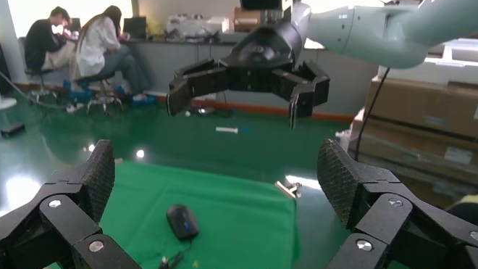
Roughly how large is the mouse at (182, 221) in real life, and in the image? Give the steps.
Actual size ≈ 9.0 cm
Opposite edges: (174, 204), (191, 239)
Apparent size = sqrt((191 - 174)^2 + (239 - 204)^2) = 39 px
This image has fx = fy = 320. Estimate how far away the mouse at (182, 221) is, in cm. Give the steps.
Depth = focal length * actual size / apparent size = 320 * 9.0 / 39 = 73.8 cm
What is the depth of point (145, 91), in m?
3.451
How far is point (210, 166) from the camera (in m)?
2.243
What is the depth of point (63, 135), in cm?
262.4
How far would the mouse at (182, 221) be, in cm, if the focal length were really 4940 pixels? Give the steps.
Depth = focal length * actual size / apparent size = 4940 * 9.0 / 39 = 1140.0 cm
